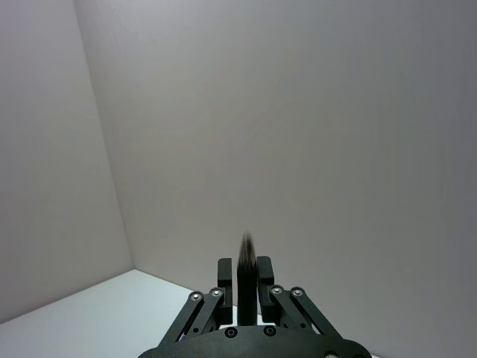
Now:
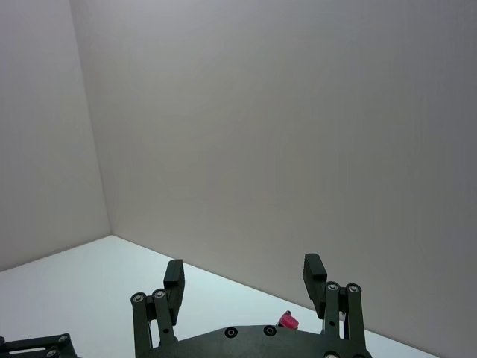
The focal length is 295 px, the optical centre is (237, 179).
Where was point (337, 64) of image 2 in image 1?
[354, 54]
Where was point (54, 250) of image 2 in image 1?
[77, 288]
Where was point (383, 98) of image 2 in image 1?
[415, 84]
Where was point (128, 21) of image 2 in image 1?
[133, 48]
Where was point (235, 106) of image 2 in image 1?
[245, 118]
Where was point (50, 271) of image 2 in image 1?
[71, 312]
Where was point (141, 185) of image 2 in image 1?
[159, 213]
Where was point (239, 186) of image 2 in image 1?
[258, 206]
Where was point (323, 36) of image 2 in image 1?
[333, 26]
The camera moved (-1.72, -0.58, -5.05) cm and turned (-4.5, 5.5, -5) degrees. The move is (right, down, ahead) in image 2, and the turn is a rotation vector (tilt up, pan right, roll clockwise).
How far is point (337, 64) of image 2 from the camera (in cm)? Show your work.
Match in image 1: (354, 54)
Lens distortion: small
Corrected for the turn = (354, 54) rotated by (4.5, -5.5, 5) degrees = (337, 40)
Disparity in y = 40 − 64 = -24 px
Pixels from centre = 40 − 179 = -139 px
Depth = (focal length × move down − pixels from centre × move ahead) ÷ disparity = (295 × (-0.58) − (-139) × (-5.05)) ÷ (-24) = (-171.1 − 701.95) ÷ (-24) = -873.05 ÷ (-24) = 36.4 cm
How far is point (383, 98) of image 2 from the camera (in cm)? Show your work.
Match in image 1: (415, 84)
Lens distortion: small
Corrected for the turn = (415, 84) rotated by (4.5, -5.5, 5) degrees = (391, 78)
Disparity in y = 78 − 98 = -20 px
Pixels from centre = 78 − 179 = -101 px
Depth = (focal length × move down − pixels from centre × move ahead) ÷ disparity = (295 × (-0.58) − (-101) × (-5.05)) ÷ (-20) = (-171.1 − 510.05) ÷ (-20) = -681.15 ÷ (-20) = 34.1 cm
